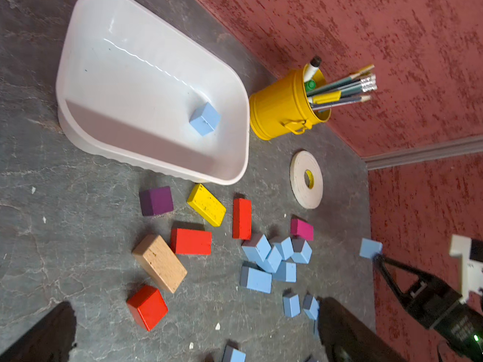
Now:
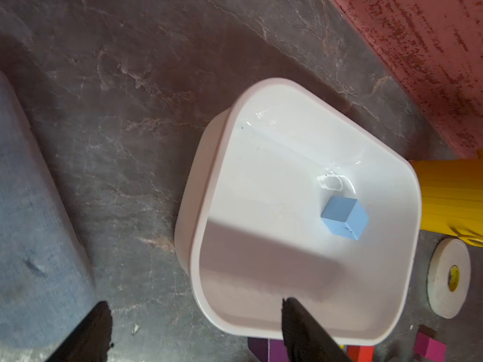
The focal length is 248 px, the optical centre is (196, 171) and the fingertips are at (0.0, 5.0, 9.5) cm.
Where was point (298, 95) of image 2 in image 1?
[131, 5]
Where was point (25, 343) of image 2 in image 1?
out of view
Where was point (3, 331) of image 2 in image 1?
out of view
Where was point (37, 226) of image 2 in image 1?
out of view
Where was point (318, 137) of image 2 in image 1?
[166, 52]
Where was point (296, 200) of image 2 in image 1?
[166, 108]
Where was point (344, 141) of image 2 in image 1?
[188, 56]
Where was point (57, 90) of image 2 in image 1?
out of view
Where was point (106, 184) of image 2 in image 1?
out of view
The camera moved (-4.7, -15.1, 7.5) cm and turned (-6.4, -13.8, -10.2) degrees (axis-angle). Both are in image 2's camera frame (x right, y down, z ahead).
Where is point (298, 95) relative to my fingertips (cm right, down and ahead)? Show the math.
Same point in image 1: (131, 5)
Lens distortion: small, but non-square pixels can throw off triangulation
Depth ≈ 18.0 cm
Right of the camera ≈ 7.4 cm
Down from the camera ≈ -5.2 cm
Offset = (right, down, depth) - fingertips = (7.4, -5.2, 18.0) - (0.0, 5.0, 9.5) = (7.4, -10.2, 8.5) cm
Between the fingers? no
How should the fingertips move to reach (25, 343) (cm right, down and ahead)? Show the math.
Same point in image 1: out of view, so can't triangulate
Depth ≈ 14.5 cm
Right of the camera ≈ -10.1 cm
Down from the camera ≈ 9.5 cm
Offset = (right, down, depth) - fingertips = (-10.1, 9.5, 14.5) - (0.0, 5.0, 9.5) = (-10.1, 4.5, 5.0) cm
Between the fingers? no
